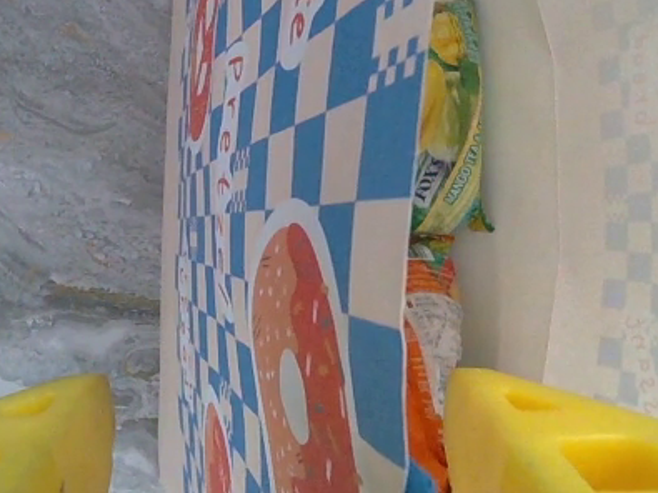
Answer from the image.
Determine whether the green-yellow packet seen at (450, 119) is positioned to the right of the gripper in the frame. Yes
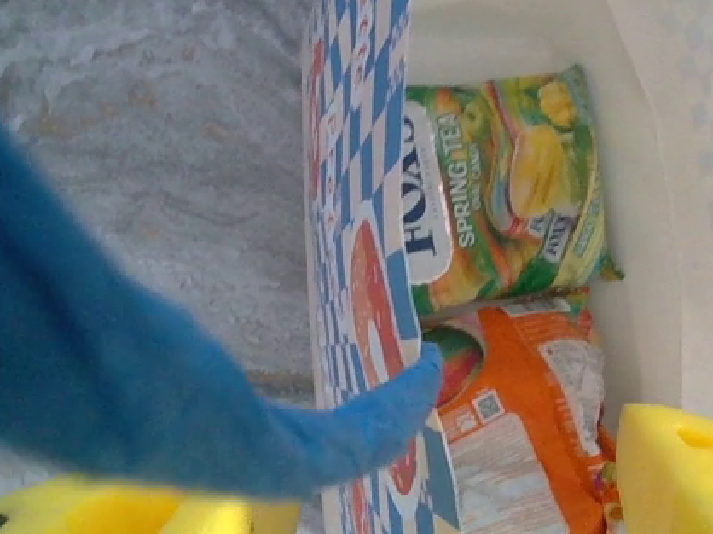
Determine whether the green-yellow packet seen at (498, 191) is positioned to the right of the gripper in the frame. Yes
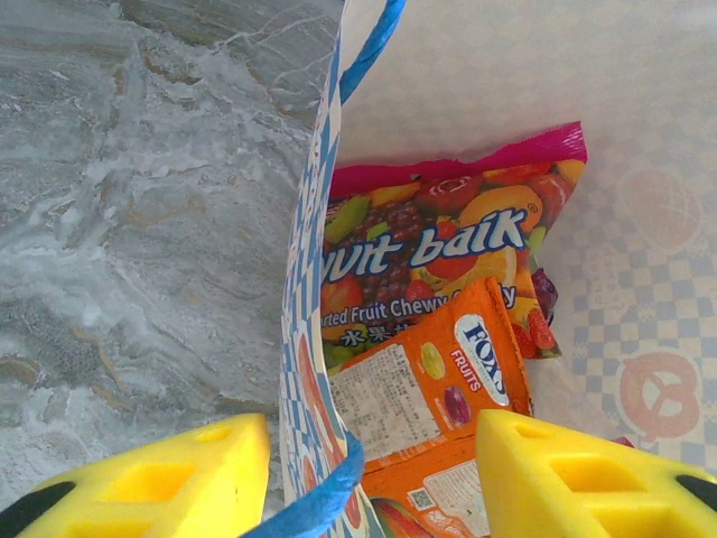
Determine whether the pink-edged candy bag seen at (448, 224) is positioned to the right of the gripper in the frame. Yes
